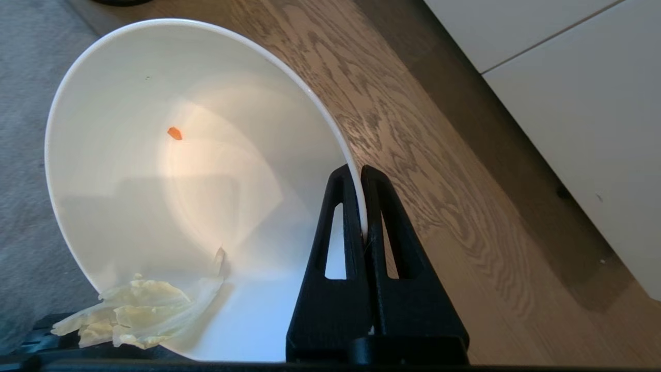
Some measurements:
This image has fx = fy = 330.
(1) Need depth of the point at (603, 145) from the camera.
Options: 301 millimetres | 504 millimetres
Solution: 504 millimetres
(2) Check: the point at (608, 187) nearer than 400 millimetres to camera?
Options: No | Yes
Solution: No
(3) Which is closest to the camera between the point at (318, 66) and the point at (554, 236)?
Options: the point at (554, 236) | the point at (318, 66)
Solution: the point at (318, 66)
